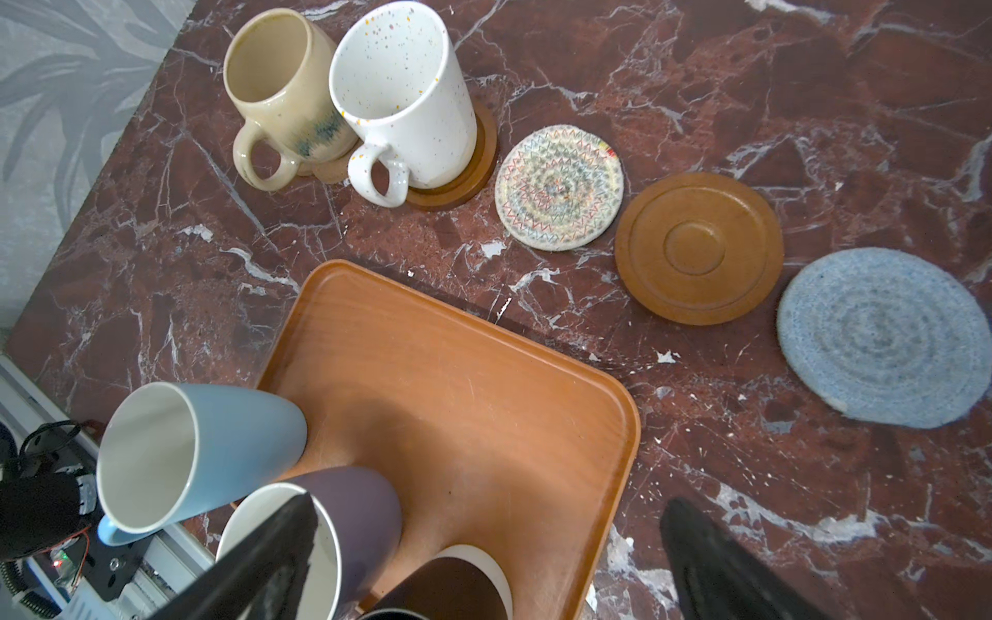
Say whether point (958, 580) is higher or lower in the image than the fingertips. lower
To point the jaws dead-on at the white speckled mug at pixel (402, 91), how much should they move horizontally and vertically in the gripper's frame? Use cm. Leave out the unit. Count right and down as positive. [-6.5, -11.1]
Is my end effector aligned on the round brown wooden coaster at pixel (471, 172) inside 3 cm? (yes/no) no
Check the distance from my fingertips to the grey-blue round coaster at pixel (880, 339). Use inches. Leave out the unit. 11.1
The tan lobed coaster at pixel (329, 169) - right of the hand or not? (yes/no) no
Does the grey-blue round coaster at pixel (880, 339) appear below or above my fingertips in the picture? above
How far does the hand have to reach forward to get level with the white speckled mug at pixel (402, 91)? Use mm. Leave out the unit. 292
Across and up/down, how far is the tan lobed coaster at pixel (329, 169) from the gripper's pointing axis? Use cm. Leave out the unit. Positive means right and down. [-15.0, -4.8]
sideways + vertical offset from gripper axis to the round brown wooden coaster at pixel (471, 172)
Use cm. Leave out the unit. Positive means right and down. [-0.5, -5.1]
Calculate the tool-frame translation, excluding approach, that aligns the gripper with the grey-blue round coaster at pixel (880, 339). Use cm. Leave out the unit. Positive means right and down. [25.3, 2.6]
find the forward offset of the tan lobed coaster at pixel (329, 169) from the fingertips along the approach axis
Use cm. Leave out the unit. 31.9
